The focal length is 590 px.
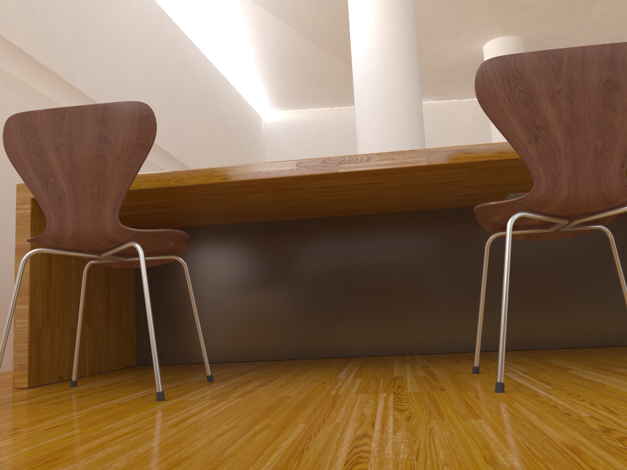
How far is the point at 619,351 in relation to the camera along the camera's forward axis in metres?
1.95

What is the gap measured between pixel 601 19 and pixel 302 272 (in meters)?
5.26

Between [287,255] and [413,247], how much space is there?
1.65ft

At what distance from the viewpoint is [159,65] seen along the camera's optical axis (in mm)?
4475

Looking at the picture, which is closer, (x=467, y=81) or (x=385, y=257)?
(x=385, y=257)

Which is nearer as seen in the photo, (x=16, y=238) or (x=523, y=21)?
(x=16, y=238)

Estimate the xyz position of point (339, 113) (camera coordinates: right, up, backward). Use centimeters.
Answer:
(36, 170, -822)

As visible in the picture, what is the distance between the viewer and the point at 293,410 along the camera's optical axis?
1.07 m

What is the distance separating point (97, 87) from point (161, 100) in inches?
39.9

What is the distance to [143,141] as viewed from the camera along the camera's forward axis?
1.39 metres

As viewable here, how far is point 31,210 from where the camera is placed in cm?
177

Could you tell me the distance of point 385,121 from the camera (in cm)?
357

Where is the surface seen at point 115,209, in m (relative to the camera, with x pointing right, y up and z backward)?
(-0.47, 0.06, -1.39)

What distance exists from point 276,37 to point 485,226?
5.09 m

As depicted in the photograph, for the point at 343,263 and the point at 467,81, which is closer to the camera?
the point at 343,263

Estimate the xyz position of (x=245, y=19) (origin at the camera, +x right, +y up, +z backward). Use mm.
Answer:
(-657, 2090, -5728)

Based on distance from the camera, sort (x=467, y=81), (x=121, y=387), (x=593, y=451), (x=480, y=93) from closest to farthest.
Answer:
(x=593, y=451) → (x=480, y=93) → (x=121, y=387) → (x=467, y=81)

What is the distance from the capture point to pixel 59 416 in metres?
1.14

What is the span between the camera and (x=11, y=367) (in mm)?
2529

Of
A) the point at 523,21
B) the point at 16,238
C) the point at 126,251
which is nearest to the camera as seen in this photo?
the point at 126,251

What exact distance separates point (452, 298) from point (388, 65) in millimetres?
1853

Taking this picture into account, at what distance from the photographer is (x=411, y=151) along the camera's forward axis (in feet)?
5.37

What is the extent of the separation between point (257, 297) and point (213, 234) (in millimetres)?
322
